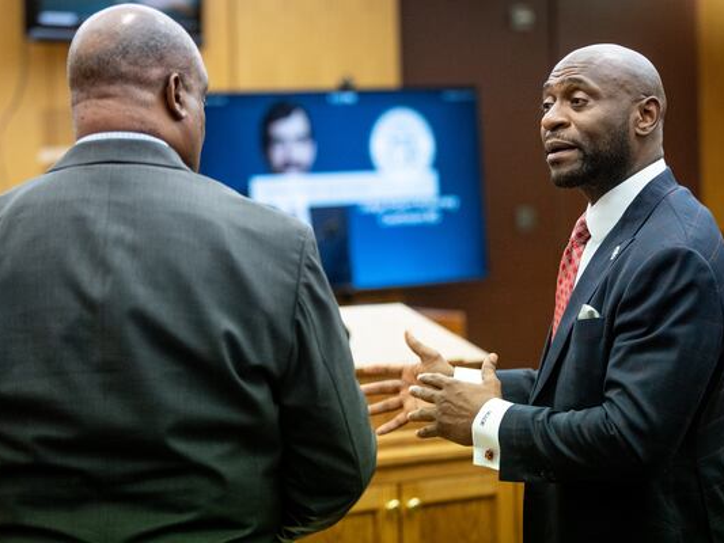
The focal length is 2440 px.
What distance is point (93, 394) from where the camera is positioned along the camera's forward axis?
9.95 feet

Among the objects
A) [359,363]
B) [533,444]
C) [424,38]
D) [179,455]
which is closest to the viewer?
[179,455]

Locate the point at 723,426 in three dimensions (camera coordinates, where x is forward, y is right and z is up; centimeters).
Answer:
(375, 56, -24)

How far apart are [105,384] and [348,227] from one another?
805 centimetres

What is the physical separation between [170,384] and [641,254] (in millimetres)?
856

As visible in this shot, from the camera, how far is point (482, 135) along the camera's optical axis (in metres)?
12.6

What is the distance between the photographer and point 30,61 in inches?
410

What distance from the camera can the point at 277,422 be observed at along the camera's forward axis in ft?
10.6

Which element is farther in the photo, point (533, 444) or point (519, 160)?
point (519, 160)

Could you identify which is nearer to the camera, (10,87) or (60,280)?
(60,280)

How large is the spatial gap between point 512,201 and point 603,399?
9193mm

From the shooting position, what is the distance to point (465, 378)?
4.13 m

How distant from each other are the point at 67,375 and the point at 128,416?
0.30ft

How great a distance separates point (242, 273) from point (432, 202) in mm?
8457

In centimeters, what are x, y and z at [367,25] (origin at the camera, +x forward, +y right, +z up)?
(1189, 3, 120)

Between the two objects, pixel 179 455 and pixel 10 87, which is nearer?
pixel 179 455

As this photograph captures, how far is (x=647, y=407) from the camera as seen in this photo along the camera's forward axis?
3.44m

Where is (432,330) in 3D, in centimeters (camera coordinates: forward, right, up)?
(547, 16, -13)

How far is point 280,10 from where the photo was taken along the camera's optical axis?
11.5 m

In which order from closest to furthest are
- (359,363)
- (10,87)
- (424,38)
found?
(359,363)
(10,87)
(424,38)

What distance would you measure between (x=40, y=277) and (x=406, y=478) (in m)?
2.18

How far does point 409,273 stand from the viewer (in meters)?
11.5

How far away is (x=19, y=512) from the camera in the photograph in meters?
3.08
